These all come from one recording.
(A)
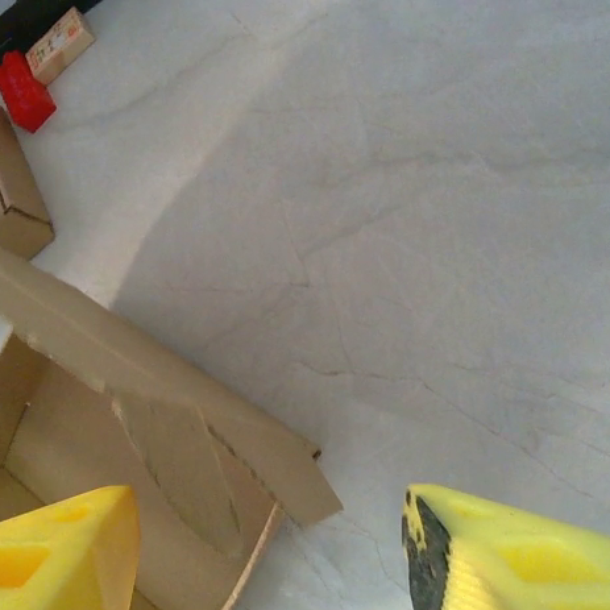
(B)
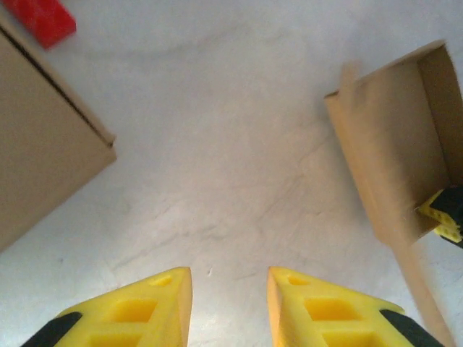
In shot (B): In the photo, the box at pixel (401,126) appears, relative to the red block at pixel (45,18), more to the right.
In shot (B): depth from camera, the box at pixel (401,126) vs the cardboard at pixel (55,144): farther
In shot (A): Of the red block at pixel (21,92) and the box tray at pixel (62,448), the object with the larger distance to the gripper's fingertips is the red block.
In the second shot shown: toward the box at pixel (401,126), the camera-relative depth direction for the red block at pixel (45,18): farther
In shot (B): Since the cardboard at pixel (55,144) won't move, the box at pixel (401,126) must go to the left in the image to meet it.
